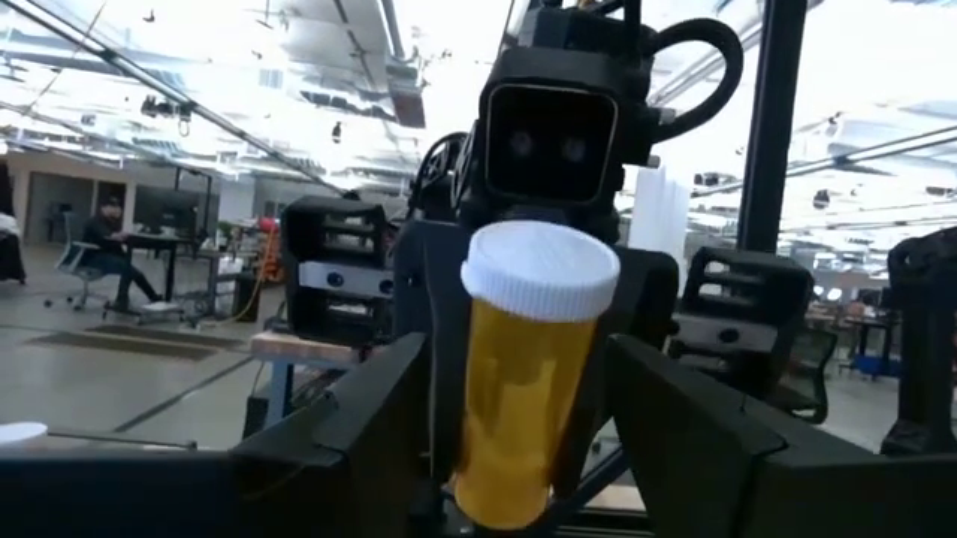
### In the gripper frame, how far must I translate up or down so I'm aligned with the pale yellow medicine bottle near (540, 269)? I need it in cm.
up: 2.3

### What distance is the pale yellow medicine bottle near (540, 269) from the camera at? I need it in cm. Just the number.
9.5

